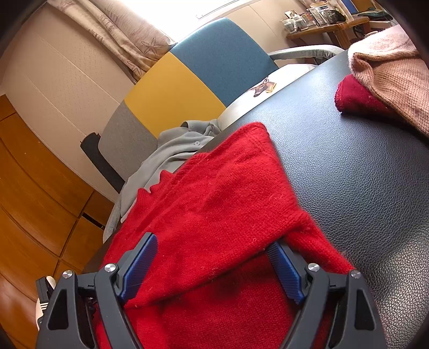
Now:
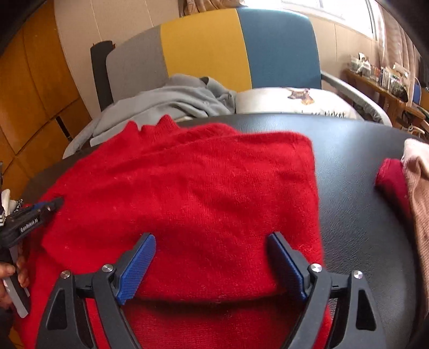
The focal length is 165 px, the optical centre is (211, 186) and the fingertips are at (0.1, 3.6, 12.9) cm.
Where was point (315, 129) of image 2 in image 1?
[274, 107]
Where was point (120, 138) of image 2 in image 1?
[138, 205]
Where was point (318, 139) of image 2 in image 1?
[278, 113]
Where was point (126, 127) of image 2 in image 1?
[138, 195]
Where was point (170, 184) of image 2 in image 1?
[175, 214]
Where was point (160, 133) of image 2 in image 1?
[163, 186]
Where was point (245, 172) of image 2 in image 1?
[218, 177]
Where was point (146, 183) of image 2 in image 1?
[161, 223]
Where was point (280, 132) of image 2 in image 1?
[235, 133]
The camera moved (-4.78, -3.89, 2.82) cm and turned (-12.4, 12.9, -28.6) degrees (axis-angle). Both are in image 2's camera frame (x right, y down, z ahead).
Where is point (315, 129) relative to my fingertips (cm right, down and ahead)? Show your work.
Match in image 1: (274, 107)
Lens distortion: too large to triangulate
Depth ~ 21.3 cm
Right of the camera ~ 16.8 cm
Down from the camera ~ -9.1 cm
Offset = (right, down, depth) - fingertips = (16.8, -9.1, 21.3) - (0.1, 3.6, 12.9) = (16.7, -12.7, 8.4) cm
Between the fingers? no
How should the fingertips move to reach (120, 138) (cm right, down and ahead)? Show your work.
Match in image 1: (138, 205)
Lens distortion: too large to triangulate
Depth ~ 25.2 cm
Right of the camera ~ -16.3 cm
Down from the camera ~ -8.7 cm
Offset = (right, down, depth) - fingertips = (-16.3, -8.7, 25.2) - (0.1, 3.6, 12.9) = (-16.4, -12.3, 12.3) cm
Between the fingers? no
